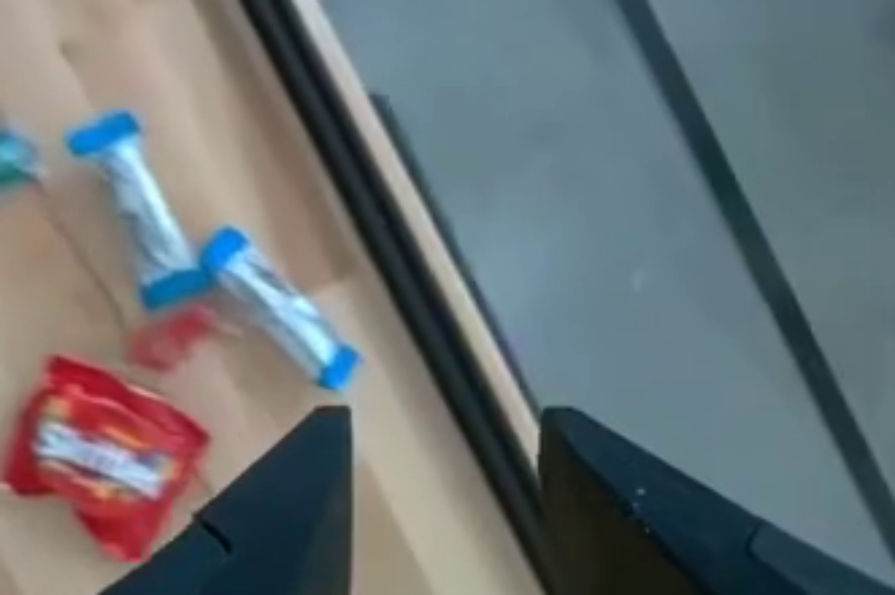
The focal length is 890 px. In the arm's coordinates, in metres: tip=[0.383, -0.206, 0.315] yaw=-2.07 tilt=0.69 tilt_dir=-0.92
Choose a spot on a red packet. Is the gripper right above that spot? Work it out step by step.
Red packet: pixel (109, 447)
Where the gripper would land: (182, 520)
Offset right in the picture ≈ -0.035 m
Offset up in the picture ≈ 0.030 m
Picture right, in the arm's axes = (cos(yaw), sin(yaw)) = (cos(-2.07), sin(-2.07)) = (-0.479, -0.878)
Picture up, in the arm's axes = (-sin(yaw), cos(yaw)) = (0.878, -0.479)
Move = offset right × picture right + offset up × picture up = -0.035 × (-0.479, -0.878) + 0.030 × (0.878, -0.479) = (0.043, 0.016) m
Target = tip + move = (0.383, -0.206) + (0.043, 0.016) = (0.426, -0.190) m
Distance to move = √(0.043² + 0.016²) = 0.046 m
Lined up (within 0.02 m)? 0.046 ≥ 0.02, so no
